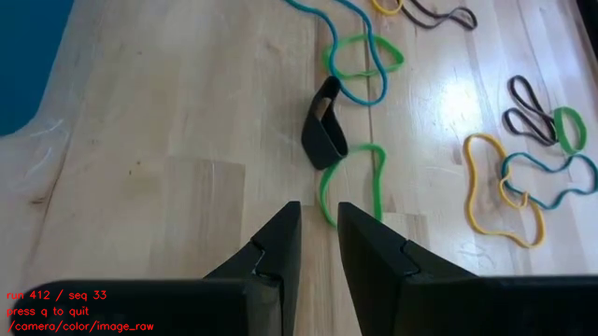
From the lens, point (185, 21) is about 7.5 inches away.
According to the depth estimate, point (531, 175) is 10.8 inches from the camera.
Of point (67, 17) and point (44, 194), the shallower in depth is point (44, 194).
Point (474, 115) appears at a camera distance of 10.6 inches.
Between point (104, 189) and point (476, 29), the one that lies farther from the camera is point (476, 29).
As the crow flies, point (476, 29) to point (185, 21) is 11.3 inches.
